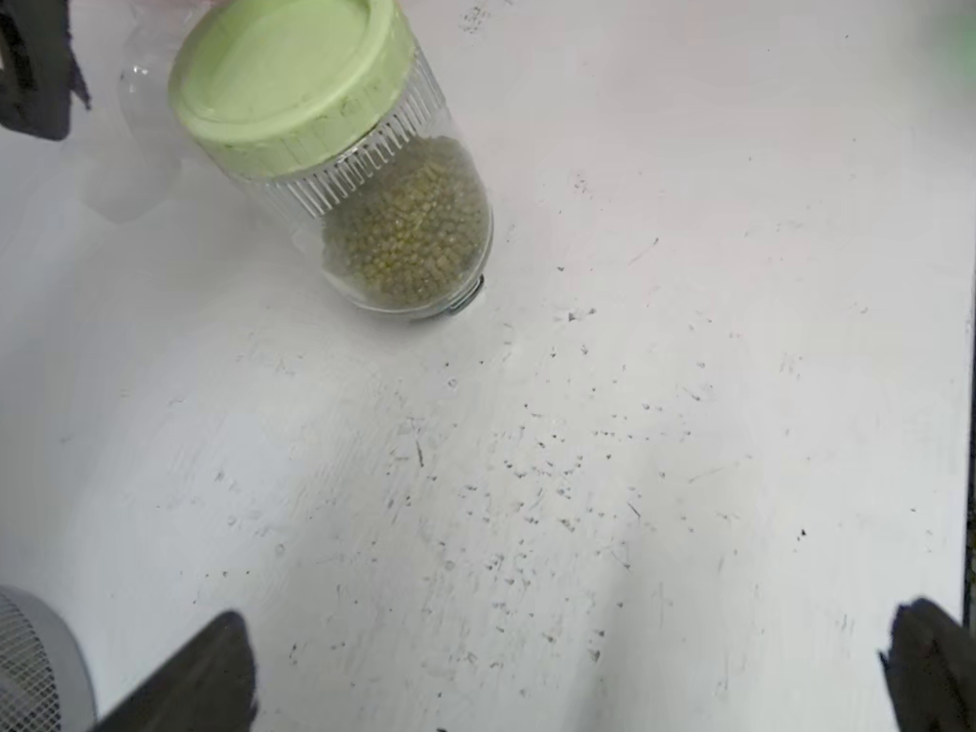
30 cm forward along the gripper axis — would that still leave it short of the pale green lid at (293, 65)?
No
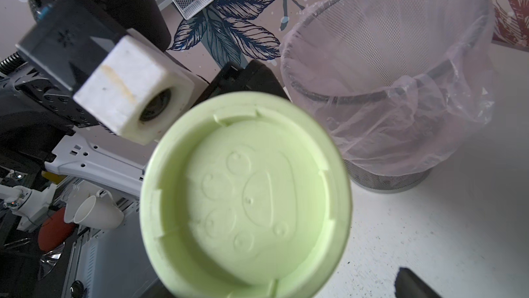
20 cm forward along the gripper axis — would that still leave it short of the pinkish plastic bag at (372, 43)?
Yes
